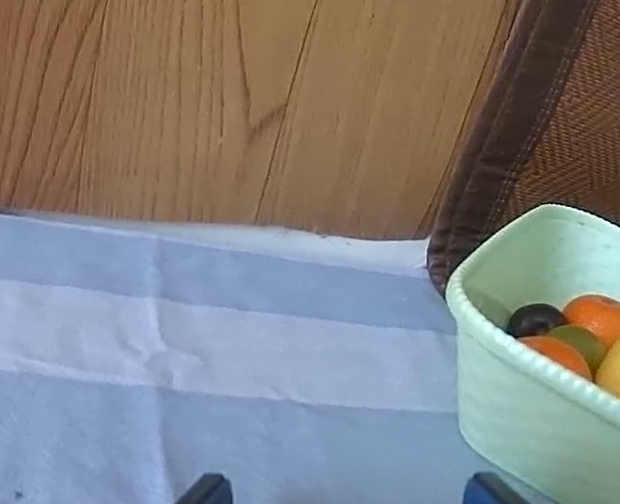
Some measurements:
The picture puts pixel (358, 329) at a depth of 28.8 cm.
Pixel (412, 136) is at a depth of 33.7 cm.
Straight-line distance, pixel (165, 291) to pixel (358, 329): 8.1 cm.
Between pixel (465, 80) and pixel (165, 291), the one closer to the camera is pixel (165, 291).
Measured in 3D, the distance from pixel (465, 80) to pixel (200, 354) is 18.4 cm.
Pixel (601, 248) and pixel (412, 136) sit about 10.8 cm from each other.
